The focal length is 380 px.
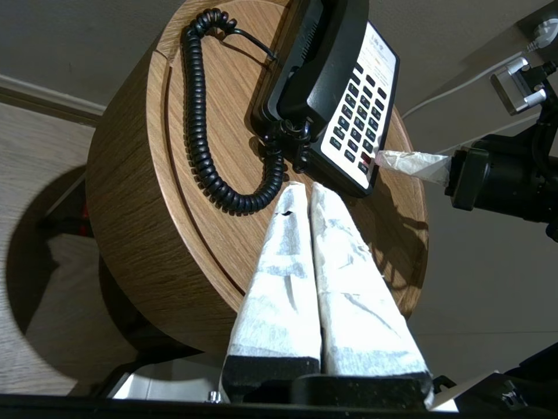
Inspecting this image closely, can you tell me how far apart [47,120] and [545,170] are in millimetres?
964

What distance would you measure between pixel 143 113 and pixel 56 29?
21.00 inches

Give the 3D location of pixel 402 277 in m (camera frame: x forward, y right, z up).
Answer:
(0.468, 0.155, -0.085)

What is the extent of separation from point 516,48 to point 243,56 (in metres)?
0.61

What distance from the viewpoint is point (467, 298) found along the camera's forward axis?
1.04 m

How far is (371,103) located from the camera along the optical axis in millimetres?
424

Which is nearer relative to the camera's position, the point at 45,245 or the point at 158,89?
the point at 158,89

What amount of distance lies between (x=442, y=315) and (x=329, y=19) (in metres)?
0.96

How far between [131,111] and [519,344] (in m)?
1.04

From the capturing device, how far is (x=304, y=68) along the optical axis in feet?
1.13

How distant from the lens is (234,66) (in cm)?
35.2

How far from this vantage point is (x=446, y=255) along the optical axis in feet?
3.59

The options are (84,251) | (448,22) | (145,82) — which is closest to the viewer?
(145,82)

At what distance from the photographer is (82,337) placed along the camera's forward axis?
2.705 feet

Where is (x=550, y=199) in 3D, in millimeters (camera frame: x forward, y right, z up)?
(328, 238, 8)

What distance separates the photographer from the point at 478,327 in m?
1.01

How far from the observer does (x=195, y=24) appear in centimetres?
32.1

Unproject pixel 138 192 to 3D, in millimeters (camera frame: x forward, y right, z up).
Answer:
(289, -107, 12)

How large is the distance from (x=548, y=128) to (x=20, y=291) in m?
0.91

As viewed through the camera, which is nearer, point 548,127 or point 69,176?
point 548,127

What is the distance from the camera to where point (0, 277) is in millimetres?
748

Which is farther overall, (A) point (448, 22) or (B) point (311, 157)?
(A) point (448, 22)

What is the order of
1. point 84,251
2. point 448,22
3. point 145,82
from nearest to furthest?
point 145,82 → point 448,22 → point 84,251
